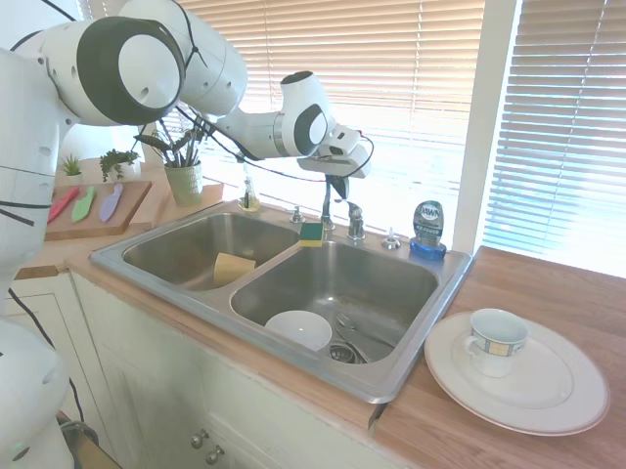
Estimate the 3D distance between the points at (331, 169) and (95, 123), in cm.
55.6
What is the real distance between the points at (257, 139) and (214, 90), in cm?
22.8
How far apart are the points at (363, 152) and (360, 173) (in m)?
0.04
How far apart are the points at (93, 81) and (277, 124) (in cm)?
40.0
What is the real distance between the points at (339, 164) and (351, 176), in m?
0.04
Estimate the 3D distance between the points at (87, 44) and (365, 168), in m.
0.59
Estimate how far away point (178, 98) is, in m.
0.41
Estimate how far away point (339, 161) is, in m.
0.87
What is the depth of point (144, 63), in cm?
36.6
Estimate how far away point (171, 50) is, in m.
0.40
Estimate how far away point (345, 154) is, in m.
0.81
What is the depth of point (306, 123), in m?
0.72
